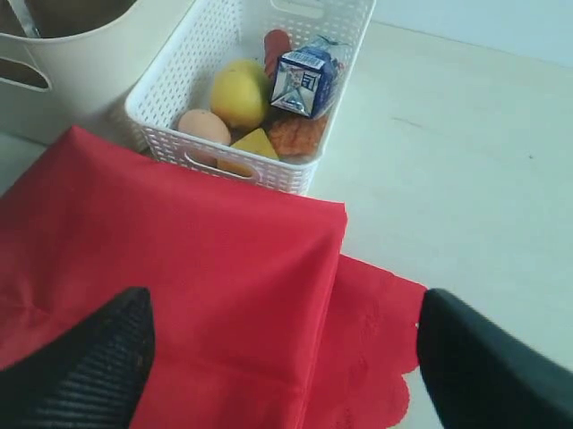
**I'm teleoperating. How do I nudge the gripper in its own frame to get to the egg at x=202, y=126?
Options: right by 67 mm, up by 1 mm, forward by 265 mm | left by 67 mm, up by 1 mm, forward by 265 mm**
left by 67 mm, up by 1 mm, forward by 265 mm

**Is the milk carton at x=302, y=81 sitting left or right of the fingertips?
Options: left | right**
right

**What's the approach-axis offset to the folded cloth at x=180, y=242 from the fingertips?
Options: 188 mm | 269 mm | 386 mm | 131 mm**
188 mm

**What's the approach-axis offset to the lemon at x=238, y=88 from the fingertips?
Options: 284 mm | 103 mm | 145 mm | 203 mm**
284 mm

**What's the forward offset of the milk carton at x=302, y=81 from the fingertips along the tool axis?
Options: 515 mm | 1871 mm | 982 mm | 270 mm**
270 mm

**Report the horizontal and vertical correction that brings the gripper in line with the lemon at x=238, y=88.
Options: right by 38 mm, up by 29 mm | left by 38 mm, down by 29 mm | left by 38 mm, up by 29 mm | right by 38 mm, down by 29 mm**
left by 38 mm, up by 29 mm

**Sideways distance, fingertips to the folded cloth at x=180, y=242?
Options: left by 75 mm | right by 75 mm**
left by 75 mm

